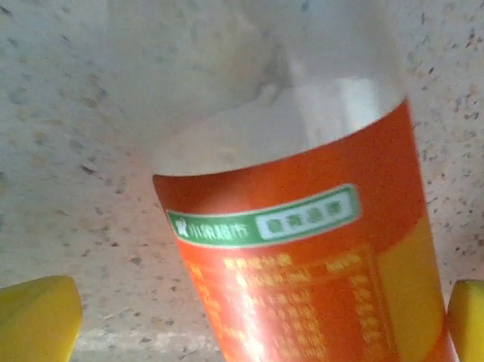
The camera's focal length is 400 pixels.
Sideways, where's the orange bottle compared to the fingertips in mm? Use signs: + is right.
-1
How far forward along the gripper's axis does the orange bottle sit relative to the gripper's fingertips in mm?
47
